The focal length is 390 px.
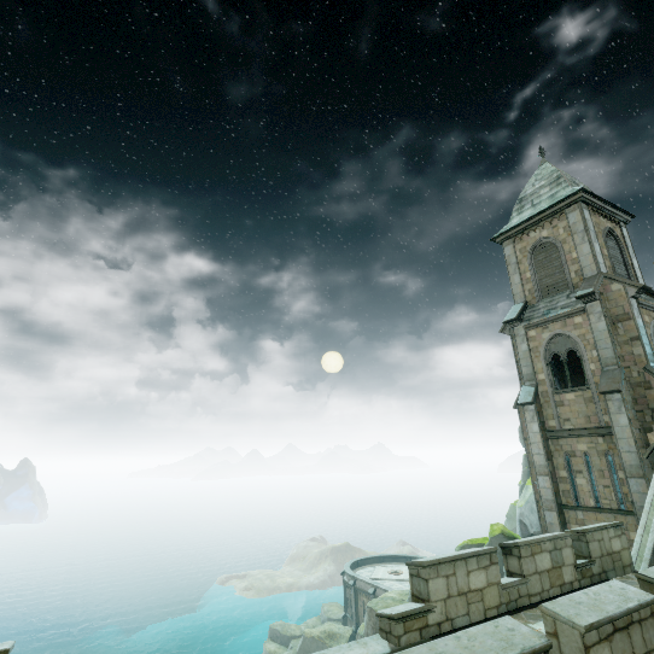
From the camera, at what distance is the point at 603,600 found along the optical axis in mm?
6296

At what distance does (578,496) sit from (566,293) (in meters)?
10.5

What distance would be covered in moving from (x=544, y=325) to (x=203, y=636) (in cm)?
7266

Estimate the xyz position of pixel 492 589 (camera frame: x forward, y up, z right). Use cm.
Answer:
(923, -618, 388)

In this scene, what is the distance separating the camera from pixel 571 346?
20732 millimetres

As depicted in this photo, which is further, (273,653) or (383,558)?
(383,558)

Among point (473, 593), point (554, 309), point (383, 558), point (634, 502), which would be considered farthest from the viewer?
point (383, 558)

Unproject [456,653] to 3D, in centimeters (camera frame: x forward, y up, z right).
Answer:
(469, -392, 154)

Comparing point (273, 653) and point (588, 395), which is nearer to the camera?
point (588, 395)

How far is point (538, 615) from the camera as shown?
9119 millimetres

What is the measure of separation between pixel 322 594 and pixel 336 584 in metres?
3.72

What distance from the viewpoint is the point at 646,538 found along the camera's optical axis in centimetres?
1312

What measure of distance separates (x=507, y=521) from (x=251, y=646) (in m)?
42.3

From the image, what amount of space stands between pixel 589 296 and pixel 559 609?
700 inches

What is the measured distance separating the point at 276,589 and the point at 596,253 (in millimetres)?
79825

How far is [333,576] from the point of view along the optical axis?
78.9 metres

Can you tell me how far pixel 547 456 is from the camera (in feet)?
67.2

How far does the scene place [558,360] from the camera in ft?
84.9

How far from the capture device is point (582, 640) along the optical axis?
18.0 feet

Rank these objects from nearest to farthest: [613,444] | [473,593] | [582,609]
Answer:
[582,609] < [473,593] < [613,444]

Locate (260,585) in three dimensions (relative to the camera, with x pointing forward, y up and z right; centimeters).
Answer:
(7466, -5030, -1325)

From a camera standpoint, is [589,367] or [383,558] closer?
[589,367]

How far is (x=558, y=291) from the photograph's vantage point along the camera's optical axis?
22.4 metres
